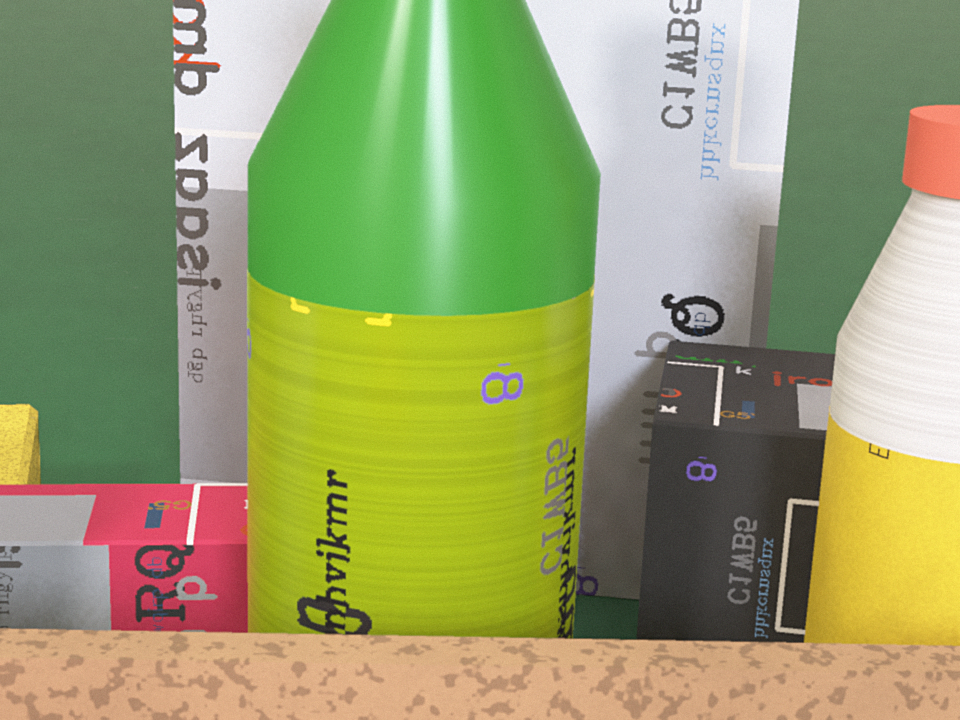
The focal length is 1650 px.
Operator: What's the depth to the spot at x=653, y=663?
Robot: 24.9 cm.
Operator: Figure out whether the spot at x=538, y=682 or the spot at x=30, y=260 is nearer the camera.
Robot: The spot at x=538, y=682.
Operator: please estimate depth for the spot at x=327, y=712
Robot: 24.7 cm.
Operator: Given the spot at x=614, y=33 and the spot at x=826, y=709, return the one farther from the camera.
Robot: The spot at x=614, y=33.
